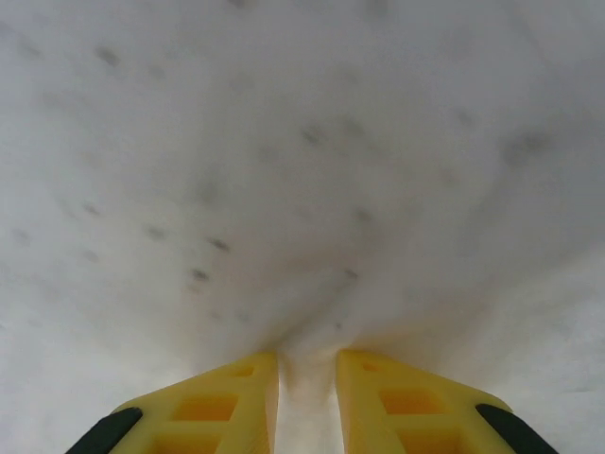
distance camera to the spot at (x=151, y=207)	0.09 m
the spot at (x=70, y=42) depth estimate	0.08 m
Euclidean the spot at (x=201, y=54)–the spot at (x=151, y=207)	0.04 m
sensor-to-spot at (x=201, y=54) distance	0.07 m
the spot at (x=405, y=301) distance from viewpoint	0.08 m
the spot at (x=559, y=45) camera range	0.06 m
